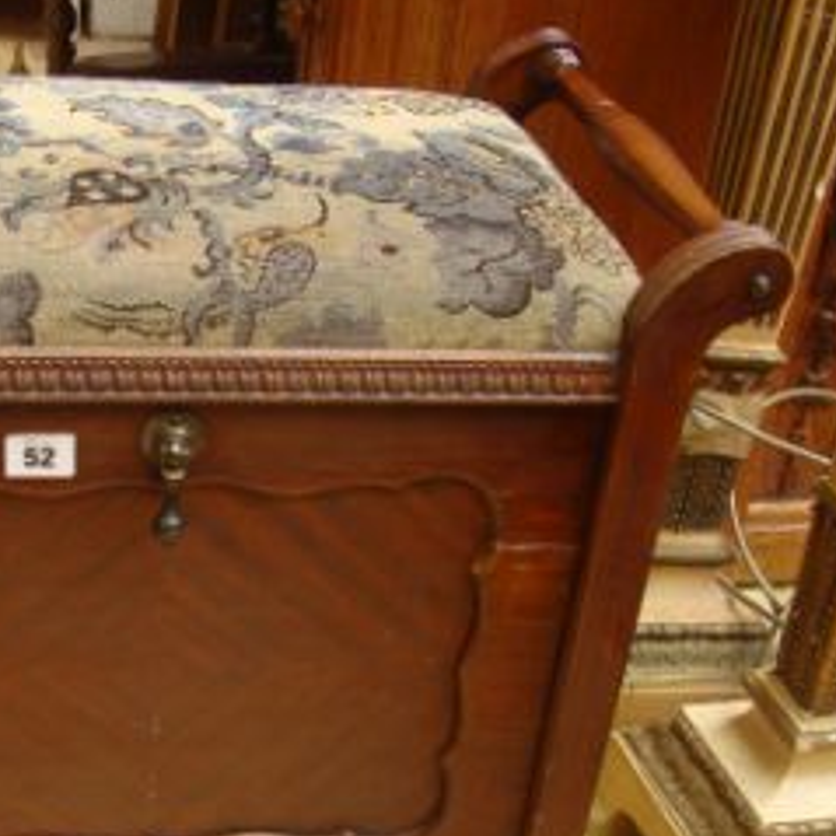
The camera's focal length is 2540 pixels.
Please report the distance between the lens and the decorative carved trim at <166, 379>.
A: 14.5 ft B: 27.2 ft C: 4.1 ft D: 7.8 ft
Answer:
C
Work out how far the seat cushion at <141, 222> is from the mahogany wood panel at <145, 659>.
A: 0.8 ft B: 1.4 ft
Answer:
A
